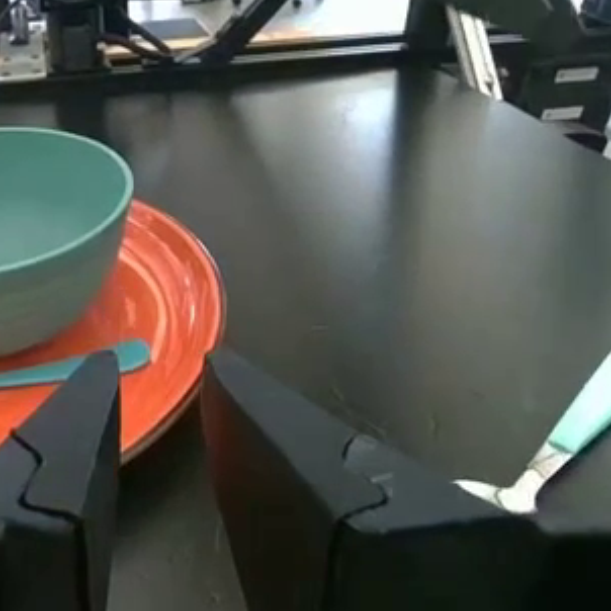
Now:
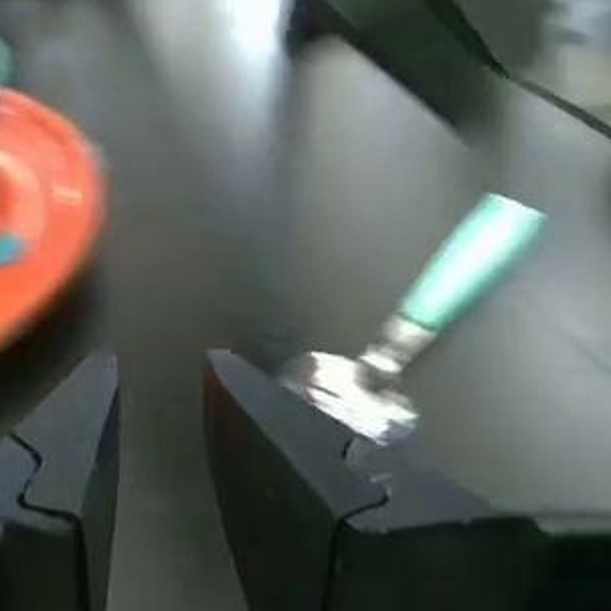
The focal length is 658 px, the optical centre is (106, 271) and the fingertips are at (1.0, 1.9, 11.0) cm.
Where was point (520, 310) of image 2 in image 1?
out of view
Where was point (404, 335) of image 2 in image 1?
[545, 461]
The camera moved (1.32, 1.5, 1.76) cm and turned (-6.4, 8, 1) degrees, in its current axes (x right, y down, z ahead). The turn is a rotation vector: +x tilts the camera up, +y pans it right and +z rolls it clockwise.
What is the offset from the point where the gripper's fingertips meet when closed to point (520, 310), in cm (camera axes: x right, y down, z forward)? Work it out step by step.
In image 1: out of view, so can't triangulate
Depth: about 28.6 cm
Right of the camera: about 18.2 cm
Down from the camera: about 1.7 cm
Offset = (right, down, depth) - fingertips = (18.2, 1.7, 28.6) - (1.0, 1.9, 11.0) = (17.2, -0.2, 17.6) cm
Is that point where the fingertips would close? no
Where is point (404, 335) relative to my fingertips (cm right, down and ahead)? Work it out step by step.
In image 1: (545, 461)
Lens distortion: small
Without the rotation = (545, 461) rotated by (6.4, -8, -1) degrees = (417, 366)
Shift in y = 366 - 335 = 31 px
Pixels from centre = 366 - 271 = 95 px
Depth = (focal length * move down - pixels from centre * move ahead) / shift = (658 * 1.5 - 95 * 1.76) / 31 = (987 - 167.2) / 31 = 819.8 / 31 = 26.4 cm
Right of the camera = (x - centre x) * depth / focal length = (404 - 106) * 26.4 / 658 = 12.0 cm
Down from the camera = (y - centre y) * depth / focal length = (335 - 271) * 26.4 / 658 = 2.6 cm
Offset = (right, down, depth) - fingertips = (12.0, 2.6, 26.4) - (1.0, 1.9, 11.0) = (11.0, 0.7, 15.4) cm
Is that point where the fingertips would close? no
